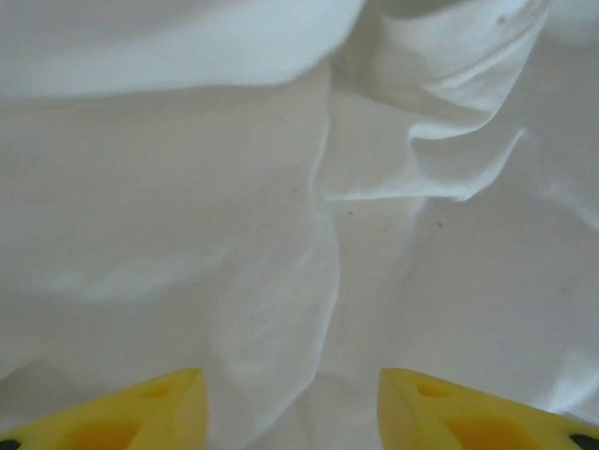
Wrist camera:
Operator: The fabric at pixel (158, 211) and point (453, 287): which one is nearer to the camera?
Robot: I'd say the fabric at pixel (158, 211).
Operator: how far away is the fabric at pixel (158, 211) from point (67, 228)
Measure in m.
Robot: My estimate is 0.037 m.
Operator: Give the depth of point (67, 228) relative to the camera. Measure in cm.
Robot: The camera is 17.9 cm from point (67, 228).
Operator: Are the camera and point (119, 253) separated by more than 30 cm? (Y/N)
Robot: N
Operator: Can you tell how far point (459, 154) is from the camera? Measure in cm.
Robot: Point (459, 154) sits about 21.6 cm away.
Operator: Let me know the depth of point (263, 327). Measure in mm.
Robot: Depth: 201 mm.
